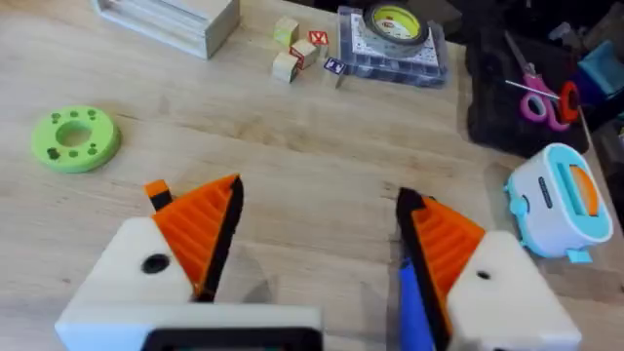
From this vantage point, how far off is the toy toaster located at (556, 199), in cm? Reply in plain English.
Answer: Seen from the camera, the toy toaster located at (556, 199) lies at a depth of 43.0 cm.
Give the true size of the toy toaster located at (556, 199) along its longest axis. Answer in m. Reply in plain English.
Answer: Measured along its longest side, the toy toaster located at (556, 199) is about 0.140 m.
